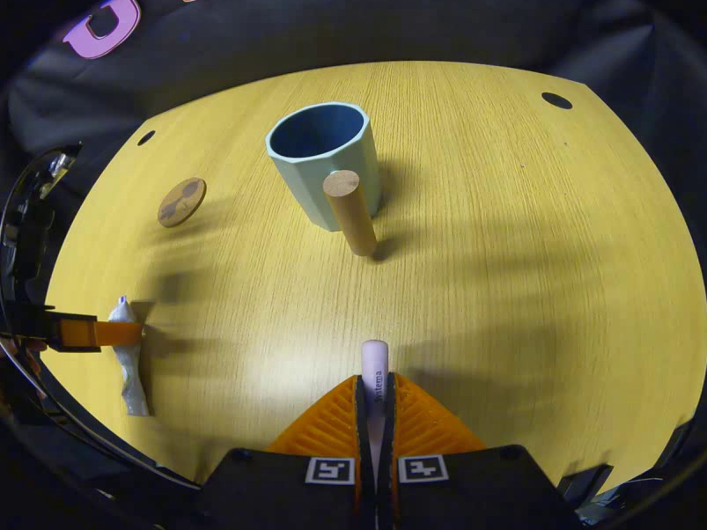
Operator: Straight-line distance, the surface at (x=533, y=118) to the surface at (x=555, y=207)? (in inches) Roughly is fine. Use a full sentence.
Robot: Measured in 3D, the distance from the surface at (x=533, y=118) to the surface at (x=555, y=207) is 7 inches.
Operator: Please compute the straight-line distance between the surface at (x=412, y=346) and the surface at (x=432, y=298). (in inches) Roughly is fine. Use a full sentence.
Robot: The distance of the surface at (x=412, y=346) from the surface at (x=432, y=298) is about 2 inches.
Operator: distance from camera to the surface at (x=555, y=207)? (in inches) Roughly is fine. Use a full sentence.
Robot: As far as I can tell, the surface at (x=555, y=207) is 8 inches from the camera.
Operator: Compute the depth of the surface at (x=437, y=340) in camera coordinates. (in inches) Roughly is fine. Use a full sentence.
Robot: The range from the camera to the surface at (x=437, y=340) is 8 inches.
Operator: How far back from the lens is the surface at (x=548, y=386)? (in inches) Roughly is fine. Use a full sentence.
Robot: The camera's distance to the surface at (x=548, y=386) comes out to 6 inches.
Operator: Estimate depth: the surface at (x=432, y=298). (in inches) Roughly is fine. Use a full sentence.
Robot: Looking through the camera, the surface at (x=432, y=298) is about 8 inches away.
